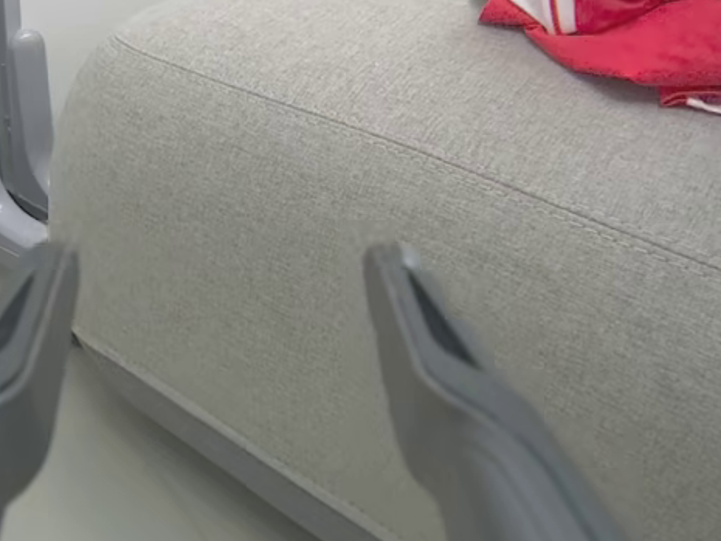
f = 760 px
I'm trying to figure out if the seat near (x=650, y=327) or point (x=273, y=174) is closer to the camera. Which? The seat near (x=650, y=327).
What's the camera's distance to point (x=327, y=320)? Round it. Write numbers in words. Thirty-nine centimetres.
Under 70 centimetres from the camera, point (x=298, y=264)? Yep.
